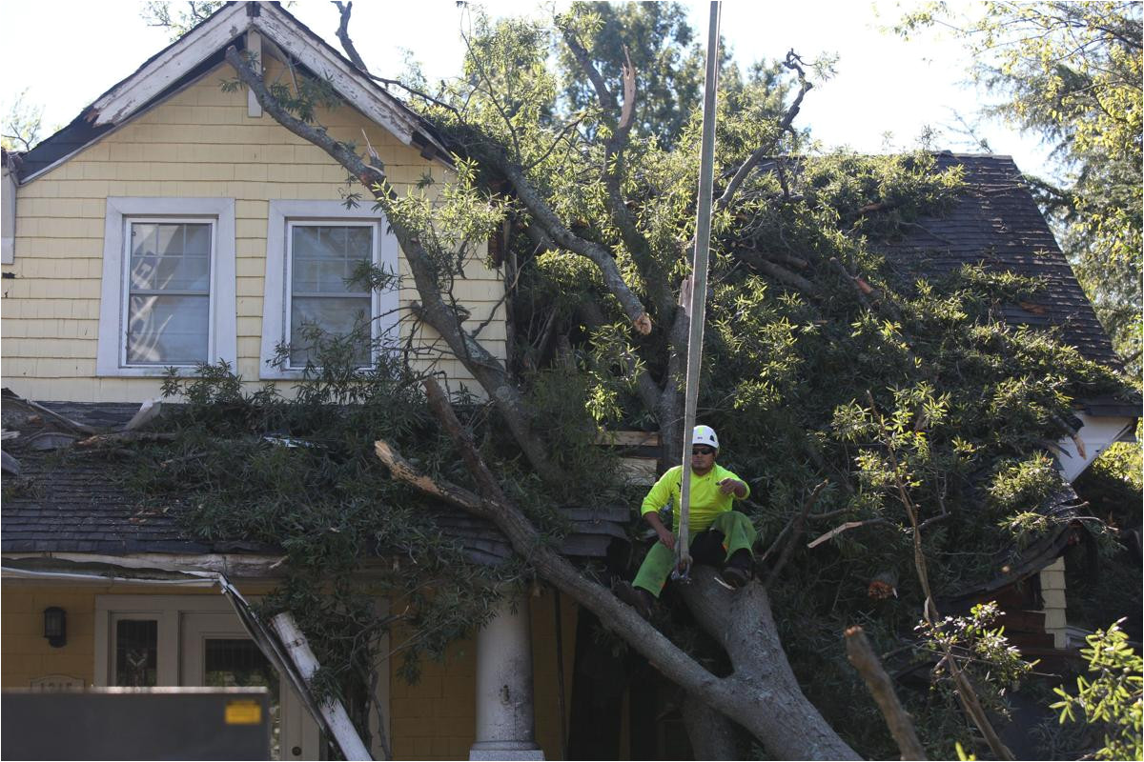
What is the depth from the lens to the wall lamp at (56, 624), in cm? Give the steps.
Edge pixels: (55, 606), (55, 648)
True span parallel to the image plane ≈ 31.6 cm
Apparent span = 648 - 606 = 42 px
Focal length ≈ 2610 px
Distance from the camera = focal length * true span / apparent span = 2610 * 31.6 / 42 = 1963.7 cm
